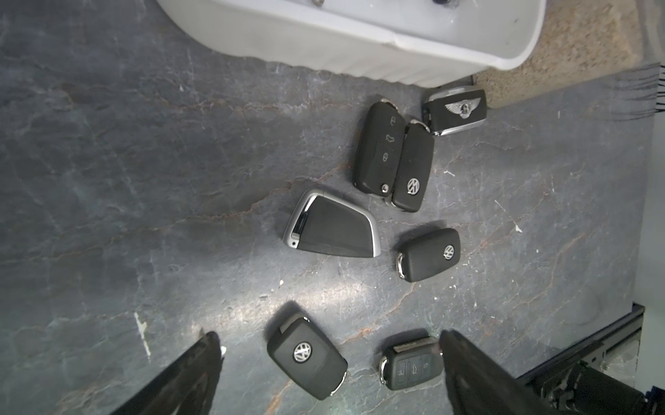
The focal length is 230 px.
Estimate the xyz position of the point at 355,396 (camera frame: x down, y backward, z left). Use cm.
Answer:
(15.2, -20.2, -2.3)

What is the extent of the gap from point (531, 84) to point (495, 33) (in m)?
0.054

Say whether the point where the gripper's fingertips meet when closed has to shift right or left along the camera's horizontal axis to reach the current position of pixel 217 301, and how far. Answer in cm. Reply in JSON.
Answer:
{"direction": "left", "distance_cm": 7.2}

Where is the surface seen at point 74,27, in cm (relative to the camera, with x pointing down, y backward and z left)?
(-8.2, -11.1, 12.2)

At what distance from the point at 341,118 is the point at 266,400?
0.660ft

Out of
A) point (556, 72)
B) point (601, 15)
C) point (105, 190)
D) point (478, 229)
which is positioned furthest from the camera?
point (478, 229)

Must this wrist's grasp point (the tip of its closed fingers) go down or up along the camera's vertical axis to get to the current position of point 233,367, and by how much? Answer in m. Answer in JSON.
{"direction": "down", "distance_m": 0.049}

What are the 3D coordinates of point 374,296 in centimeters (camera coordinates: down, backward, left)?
(7.0, -20.0, -3.9)

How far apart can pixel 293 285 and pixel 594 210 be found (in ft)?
1.573

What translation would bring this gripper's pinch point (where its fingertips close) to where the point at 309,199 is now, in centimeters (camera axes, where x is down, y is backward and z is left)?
(-5.6, -5.7, 1.3)

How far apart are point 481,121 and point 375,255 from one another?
0.151m

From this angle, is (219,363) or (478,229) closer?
(219,363)

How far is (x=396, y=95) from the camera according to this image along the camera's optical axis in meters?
0.190

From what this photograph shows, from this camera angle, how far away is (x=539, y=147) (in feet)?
0.925

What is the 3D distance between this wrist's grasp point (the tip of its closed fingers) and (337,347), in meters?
0.109

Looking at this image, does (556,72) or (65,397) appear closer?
(65,397)

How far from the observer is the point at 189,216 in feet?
0.451

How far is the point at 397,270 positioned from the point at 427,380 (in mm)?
109

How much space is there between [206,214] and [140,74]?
0.077 m

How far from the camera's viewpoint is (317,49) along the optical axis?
0.121 metres

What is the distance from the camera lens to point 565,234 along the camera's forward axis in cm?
32.8

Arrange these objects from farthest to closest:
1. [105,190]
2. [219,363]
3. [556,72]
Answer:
1. [556,72]
2. [105,190]
3. [219,363]

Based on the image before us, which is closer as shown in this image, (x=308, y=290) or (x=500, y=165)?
(x=308, y=290)

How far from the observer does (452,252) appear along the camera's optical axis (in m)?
0.210

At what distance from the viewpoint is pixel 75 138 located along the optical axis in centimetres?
11.5

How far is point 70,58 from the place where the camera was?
111mm

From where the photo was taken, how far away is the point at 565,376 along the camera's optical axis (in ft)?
1.138
